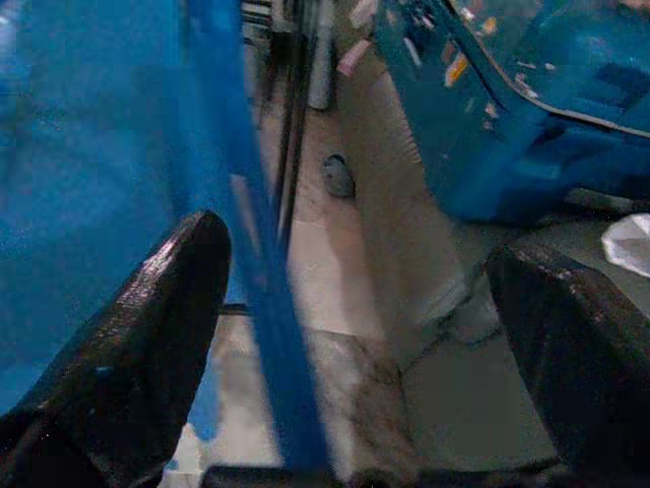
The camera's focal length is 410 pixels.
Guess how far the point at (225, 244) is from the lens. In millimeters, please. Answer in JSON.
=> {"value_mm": 103}
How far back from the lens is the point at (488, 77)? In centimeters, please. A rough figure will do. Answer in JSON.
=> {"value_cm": 47}
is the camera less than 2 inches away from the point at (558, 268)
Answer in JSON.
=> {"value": false}
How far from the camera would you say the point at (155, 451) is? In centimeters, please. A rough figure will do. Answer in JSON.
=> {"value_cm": 7}
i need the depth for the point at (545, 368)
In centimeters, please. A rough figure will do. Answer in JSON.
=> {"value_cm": 8}
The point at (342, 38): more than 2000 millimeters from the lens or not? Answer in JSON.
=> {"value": false}
